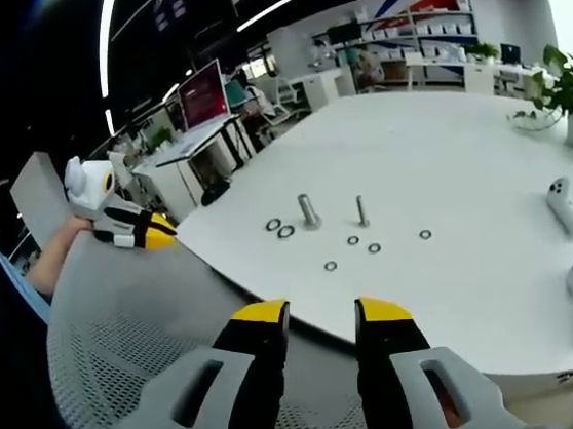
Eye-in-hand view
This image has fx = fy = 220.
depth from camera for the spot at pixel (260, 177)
669 millimetres, roughly.
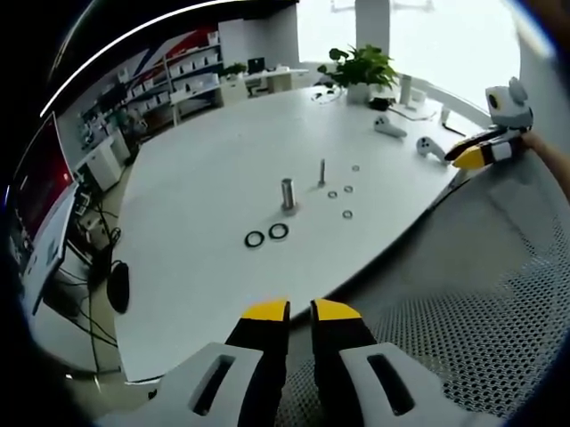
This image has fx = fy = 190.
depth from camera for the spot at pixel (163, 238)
334 millimetres, roughly.
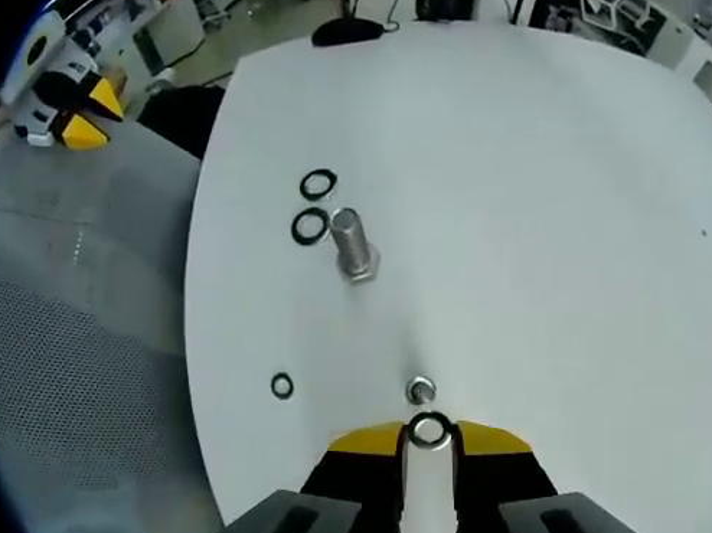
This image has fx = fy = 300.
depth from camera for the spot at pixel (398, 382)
197 millimetres, roughly.
